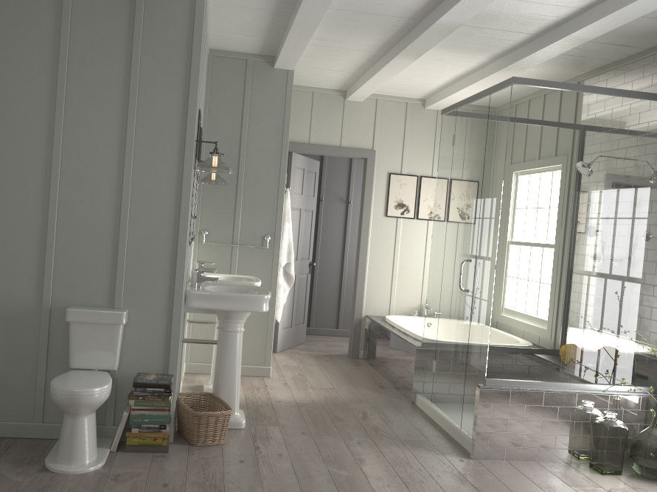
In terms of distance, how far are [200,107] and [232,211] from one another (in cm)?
133

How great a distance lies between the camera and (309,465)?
368 centimetres

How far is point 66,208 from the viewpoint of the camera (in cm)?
368

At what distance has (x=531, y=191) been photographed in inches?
161

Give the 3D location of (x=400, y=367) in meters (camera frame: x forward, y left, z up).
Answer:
(5.61, -0.61, -1.04)

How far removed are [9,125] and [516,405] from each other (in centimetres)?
343

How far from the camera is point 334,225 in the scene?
26.7ft

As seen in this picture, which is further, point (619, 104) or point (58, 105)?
point (619, 104)

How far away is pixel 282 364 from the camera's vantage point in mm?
6283

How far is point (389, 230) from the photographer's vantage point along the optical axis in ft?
22.7

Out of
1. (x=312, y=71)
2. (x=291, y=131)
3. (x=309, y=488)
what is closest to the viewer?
(x=309, y=488)

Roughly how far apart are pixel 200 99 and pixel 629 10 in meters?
2.56

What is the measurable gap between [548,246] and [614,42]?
5.24 feet

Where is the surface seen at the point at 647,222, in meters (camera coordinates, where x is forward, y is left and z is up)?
(4.24, -2.02, 0.15)

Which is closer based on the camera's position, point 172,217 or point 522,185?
point 172,217

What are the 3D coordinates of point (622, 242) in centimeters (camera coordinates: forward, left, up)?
(421, -186, 2)

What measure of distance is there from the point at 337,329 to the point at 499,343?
4.22m

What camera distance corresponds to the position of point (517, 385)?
4.10 meters

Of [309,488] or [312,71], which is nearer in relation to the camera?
[309,488]

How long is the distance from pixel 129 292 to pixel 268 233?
2038 mm

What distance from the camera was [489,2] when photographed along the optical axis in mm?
3700

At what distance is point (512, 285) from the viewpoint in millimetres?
4092

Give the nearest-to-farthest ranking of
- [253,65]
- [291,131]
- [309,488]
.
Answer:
[309,488] → [253,65] → [291,131]
